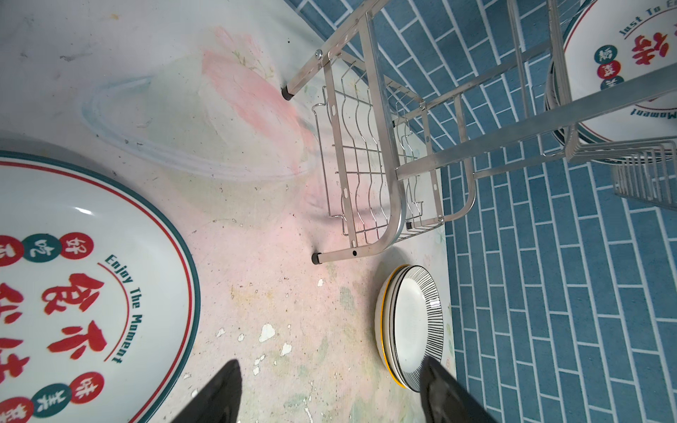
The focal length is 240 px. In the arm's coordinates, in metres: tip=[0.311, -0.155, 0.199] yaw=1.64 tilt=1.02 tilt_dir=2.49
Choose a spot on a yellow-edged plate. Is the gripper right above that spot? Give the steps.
Yellow-edged plate: at (380, 322)
Where the gripper would land: (192, 321)
Error right in the image ≈ 0.270 m
Error up in the image ≈ -0.028 m
Image right, in the arm's axes = (cos(yaw), sin(yaw)) = (cos(1.64), sin(1.64)) = (-0.069, 0.998)
Image up, in the arm's axes = (-sin(yaw), cos(yaw)) = (-0.998, -0.069)
Move = error right × image right + error up × image up = 0.270 × (-0.069, 0.998) + (-0.028) × (-0.998, -0.069) = (0.009, 0.271) m
Goal = tip + move = (0.311, -0.155) + (0.009, 0.271) = (0.320, 0.116) m
Distance to move = √(0.009² + 0.271²) = 0.271 m
Lined up (within 0.02 m)? 0.271 ≥ 0.02, so no
